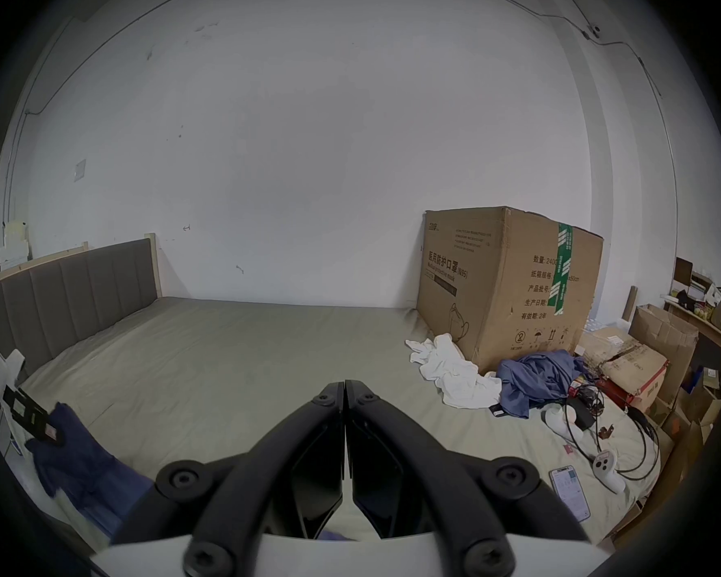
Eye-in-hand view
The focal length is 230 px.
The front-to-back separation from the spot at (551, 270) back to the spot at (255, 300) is 611mm.
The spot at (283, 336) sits 802mm from the camera.
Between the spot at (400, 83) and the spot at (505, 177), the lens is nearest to the spot at (400, 83).
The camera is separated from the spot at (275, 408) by 467mm.
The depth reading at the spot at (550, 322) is 576mm.
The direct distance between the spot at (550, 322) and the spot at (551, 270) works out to 176mm.
